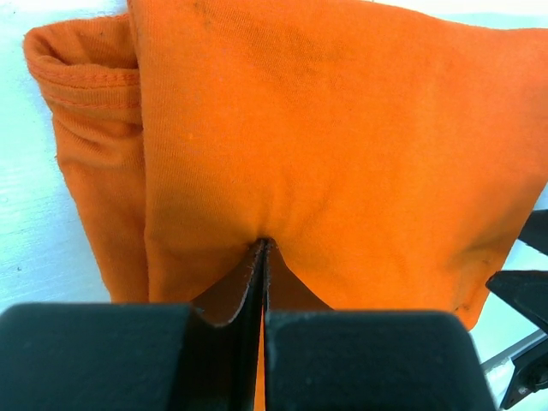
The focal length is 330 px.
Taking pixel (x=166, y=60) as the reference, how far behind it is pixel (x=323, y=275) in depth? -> 5.8 cm.
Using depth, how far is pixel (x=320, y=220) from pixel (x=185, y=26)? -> 8.9 cm.
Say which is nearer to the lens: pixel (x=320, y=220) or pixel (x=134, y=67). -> Pixel (x=134, y=67).
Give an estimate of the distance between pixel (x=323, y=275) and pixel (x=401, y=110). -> 8.2 cm.
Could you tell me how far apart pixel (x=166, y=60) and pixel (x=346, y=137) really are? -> 7.5 cm.
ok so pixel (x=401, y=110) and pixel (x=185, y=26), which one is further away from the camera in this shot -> Pixel (x=401, y=110).
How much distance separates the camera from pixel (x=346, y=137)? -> 13.9 cm.
